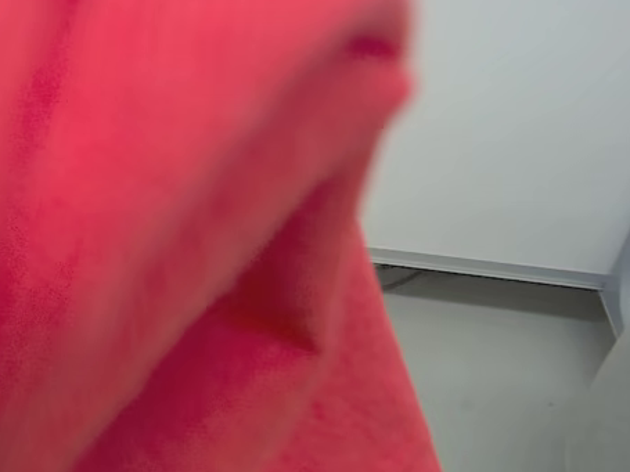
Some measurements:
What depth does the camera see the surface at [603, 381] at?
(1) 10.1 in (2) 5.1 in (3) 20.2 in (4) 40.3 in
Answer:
3
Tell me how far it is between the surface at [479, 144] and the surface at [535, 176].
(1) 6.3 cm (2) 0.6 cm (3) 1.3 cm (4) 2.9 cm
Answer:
1
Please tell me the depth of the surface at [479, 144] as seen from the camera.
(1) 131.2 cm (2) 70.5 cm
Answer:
2
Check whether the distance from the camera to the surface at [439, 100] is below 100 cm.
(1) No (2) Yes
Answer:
2
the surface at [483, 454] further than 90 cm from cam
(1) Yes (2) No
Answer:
2
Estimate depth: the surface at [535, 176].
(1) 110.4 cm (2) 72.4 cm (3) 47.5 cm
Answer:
2
